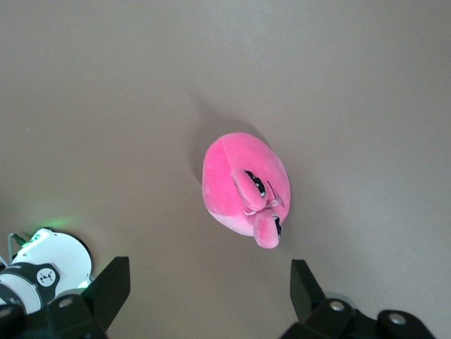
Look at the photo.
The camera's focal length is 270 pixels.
**Question:** How far from the camera would you say the pink toy at x=244, y=178 is?
**Answer:** approximately 36.8 cm

**Question:** Need the left-right offset of the pink toy at x=244, y=178 wrt the fingertips.
**Answer:** right: 3.3 cm

**Question:** The pink toy at x=244, y=178: how far above or below the gripper axis, as the wrist camera sees it?
**Answer:** up: 3.6 cm

